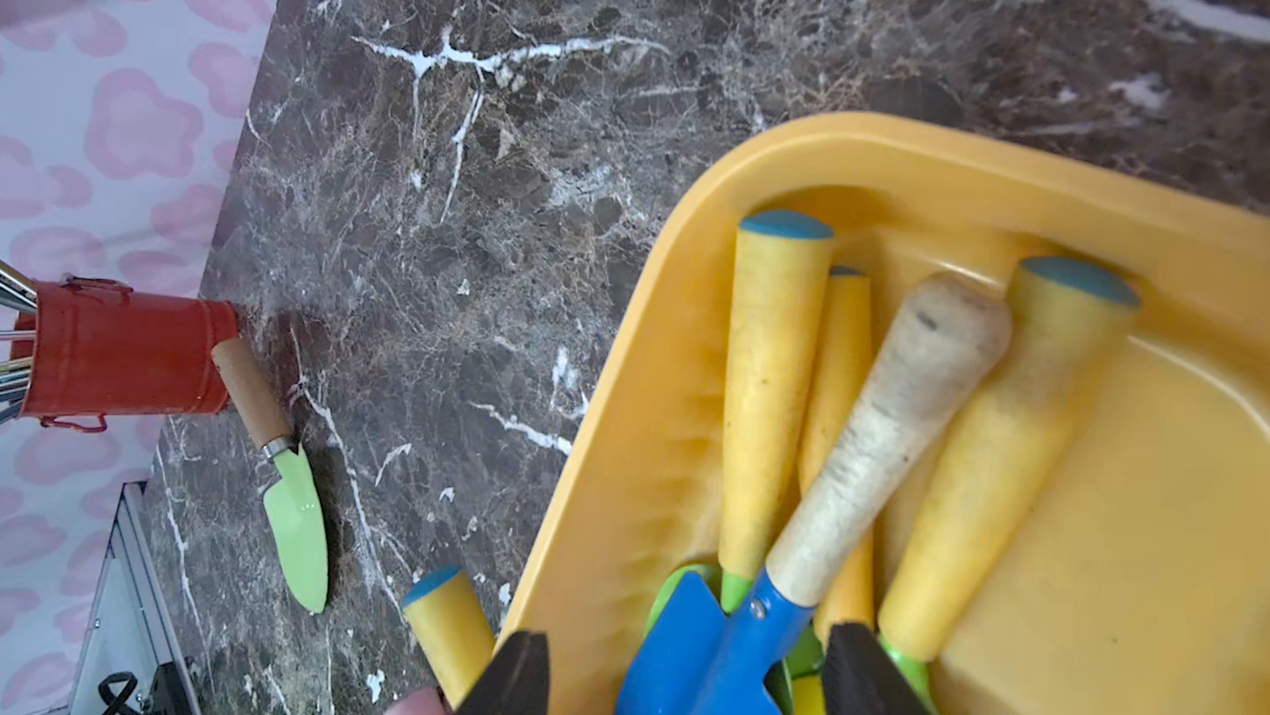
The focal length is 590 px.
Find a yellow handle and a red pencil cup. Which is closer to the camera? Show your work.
Yellow handle: at (1069, 300), depth ≈ 12.4 cm
Red pencil cup: at (123, 347), depth ≈ 43.0 cm
Comparison: 12.4 < 43.0
Closer: yellow handle
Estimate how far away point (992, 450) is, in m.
0.14
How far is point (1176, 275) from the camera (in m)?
0.11
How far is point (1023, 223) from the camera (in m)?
0.13
